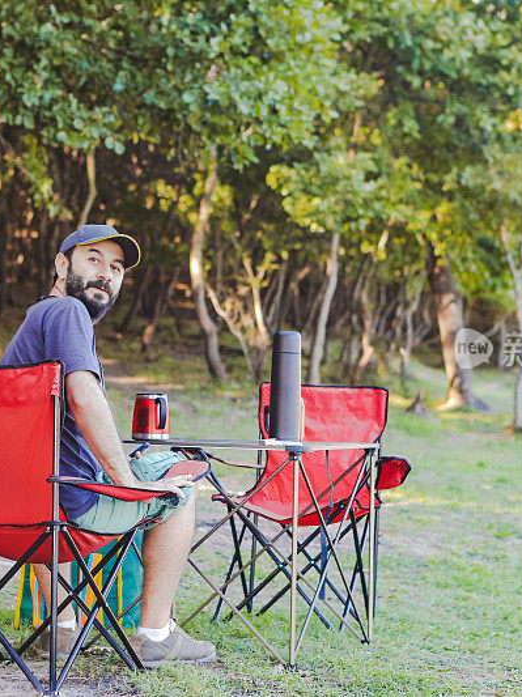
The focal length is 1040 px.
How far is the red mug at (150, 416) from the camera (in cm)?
402.7
